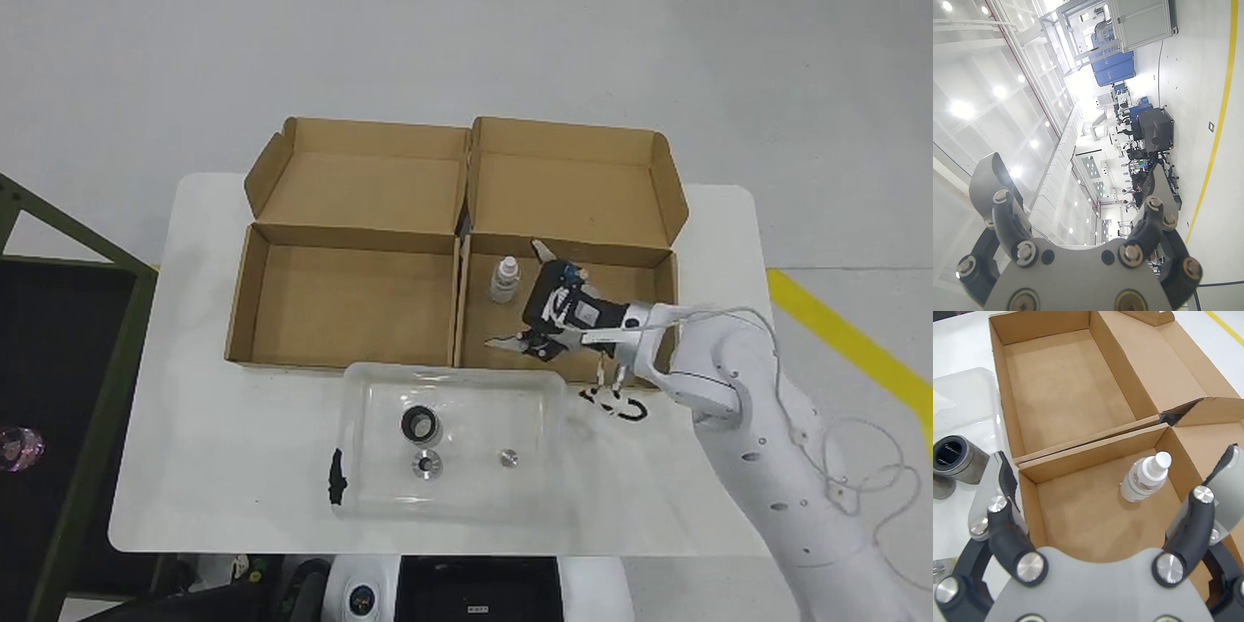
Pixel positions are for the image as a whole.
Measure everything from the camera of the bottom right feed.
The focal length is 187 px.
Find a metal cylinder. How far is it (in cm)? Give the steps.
Location: (953, 453)
Endpoints: (951, 478), (966, 438)
Span in pixels = √((966 − 951)² + (478 − 438)²) = 43 px
True span ≈ 5.3 cm
Distance from the camera = focal length × true span / span in pixels = 187 × 5.3 / 43 = 23.0 cm
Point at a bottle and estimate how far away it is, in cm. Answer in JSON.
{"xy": [1144, 483], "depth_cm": 19.4}
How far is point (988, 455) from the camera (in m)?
0.29
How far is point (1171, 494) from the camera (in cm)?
29.3
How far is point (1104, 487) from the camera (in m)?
0.29
